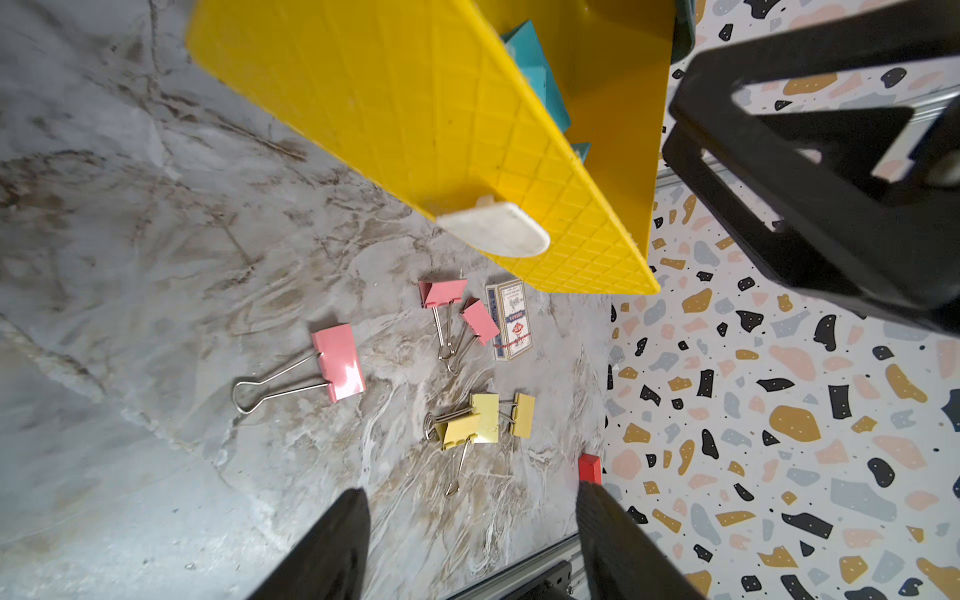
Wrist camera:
> How far should the hand move laterally to line up with the pink binder clip @ 335,344?
10.1 cm to the left
> How far forward along the tool axis does the pink binder clip @ 335,344 sit relative to the gripper's fingertips?
about 14.6 cm
